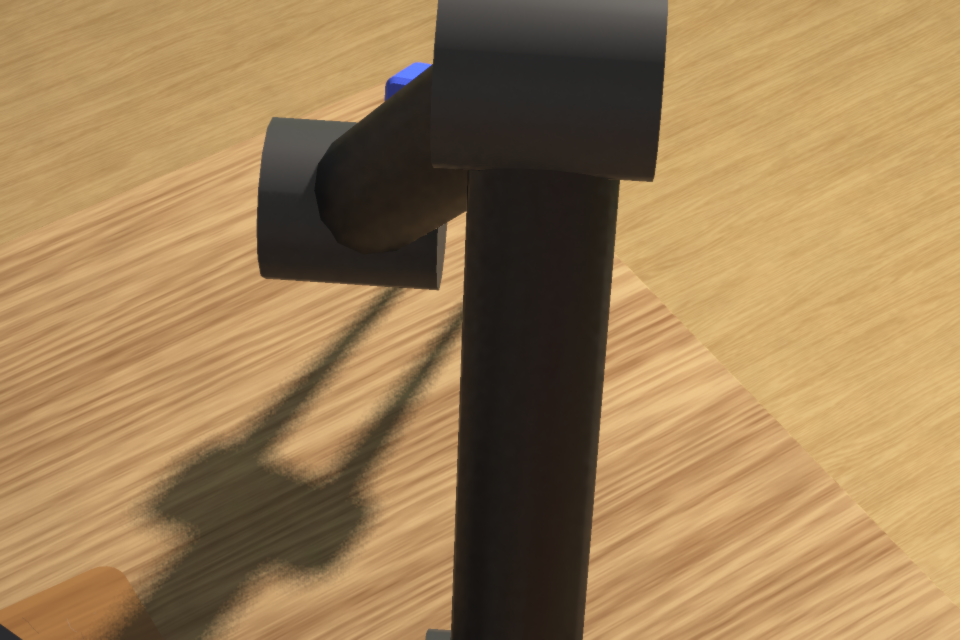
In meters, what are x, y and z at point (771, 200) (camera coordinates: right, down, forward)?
(0.345, -0.142, 2.642)

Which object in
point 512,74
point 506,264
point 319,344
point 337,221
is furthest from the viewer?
point 319,344

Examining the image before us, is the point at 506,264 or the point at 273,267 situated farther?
the point at 273,267

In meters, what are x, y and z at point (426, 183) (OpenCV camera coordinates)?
(-0.021, -0.055, 0.893)

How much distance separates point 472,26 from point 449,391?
536mm

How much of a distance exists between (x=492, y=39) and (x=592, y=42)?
0.035m

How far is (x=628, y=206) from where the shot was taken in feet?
8.632

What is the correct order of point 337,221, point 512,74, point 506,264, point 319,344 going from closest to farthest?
point 512,74, point 506,264, point 337,221, point 319,344

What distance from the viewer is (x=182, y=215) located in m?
1.397

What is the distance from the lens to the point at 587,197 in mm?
824

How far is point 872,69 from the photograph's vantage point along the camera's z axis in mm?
2802

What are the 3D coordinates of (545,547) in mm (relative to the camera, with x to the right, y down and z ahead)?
(27, 93, 916)

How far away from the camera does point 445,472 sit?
49.73 inches

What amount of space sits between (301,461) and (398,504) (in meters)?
0.063

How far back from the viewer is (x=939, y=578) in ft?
7.472

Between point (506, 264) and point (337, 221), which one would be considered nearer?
point (506, 264)

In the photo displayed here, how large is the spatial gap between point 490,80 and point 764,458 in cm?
53.7

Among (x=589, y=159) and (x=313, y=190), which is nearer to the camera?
(x=589, y=159)

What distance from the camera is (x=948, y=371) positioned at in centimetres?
246.6

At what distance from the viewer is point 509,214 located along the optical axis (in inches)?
32.58

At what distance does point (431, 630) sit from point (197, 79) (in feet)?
6.039

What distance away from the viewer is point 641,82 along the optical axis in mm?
785

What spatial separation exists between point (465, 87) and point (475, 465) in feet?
0.594
